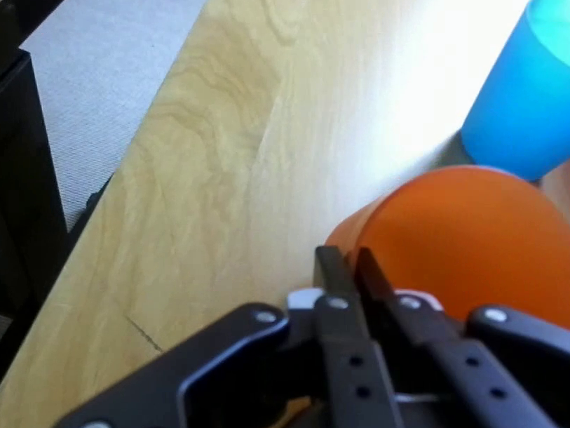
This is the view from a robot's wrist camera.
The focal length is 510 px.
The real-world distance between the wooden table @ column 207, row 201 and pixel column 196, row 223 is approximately 1.5 cm.
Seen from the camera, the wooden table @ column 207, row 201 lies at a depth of 25.7 cm.
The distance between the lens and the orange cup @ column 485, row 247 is 19.1 cm.
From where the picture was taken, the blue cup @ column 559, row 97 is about 25.5 cm away.
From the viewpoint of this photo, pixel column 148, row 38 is 141.8 cm away.
